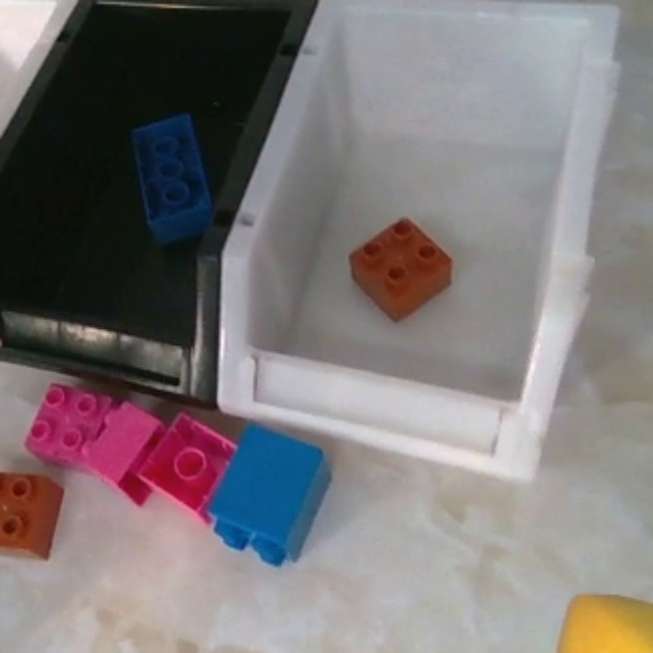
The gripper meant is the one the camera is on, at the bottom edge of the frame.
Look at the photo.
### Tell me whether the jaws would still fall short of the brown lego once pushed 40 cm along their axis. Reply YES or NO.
NO

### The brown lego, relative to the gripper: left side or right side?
right

